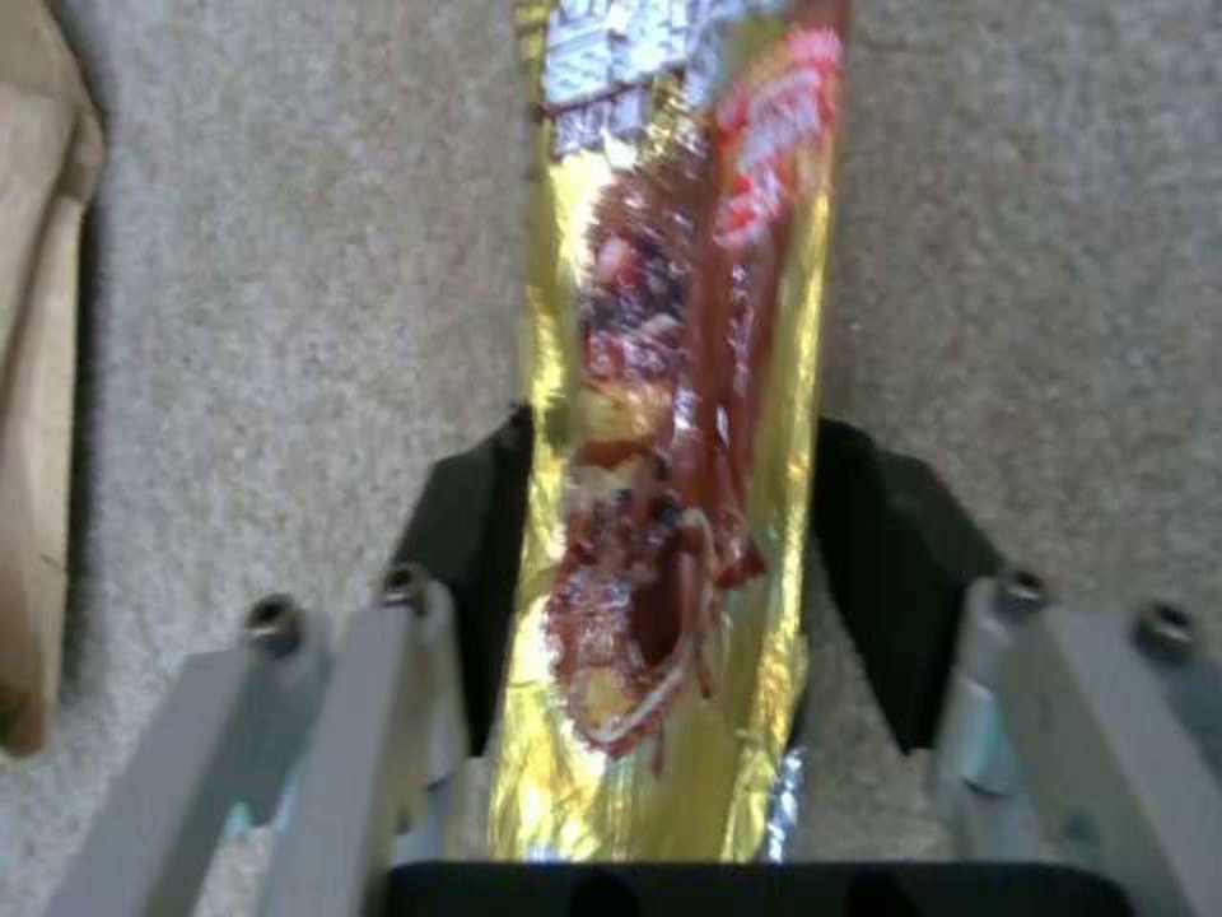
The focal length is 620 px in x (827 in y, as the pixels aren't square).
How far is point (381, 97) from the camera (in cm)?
15.7
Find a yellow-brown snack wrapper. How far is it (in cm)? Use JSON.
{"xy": [674, 422], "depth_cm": 11.3}
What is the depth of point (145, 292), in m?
0.179
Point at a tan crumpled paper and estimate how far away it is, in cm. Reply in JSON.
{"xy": [40, 381], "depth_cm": 17.4}
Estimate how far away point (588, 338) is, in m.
0.120
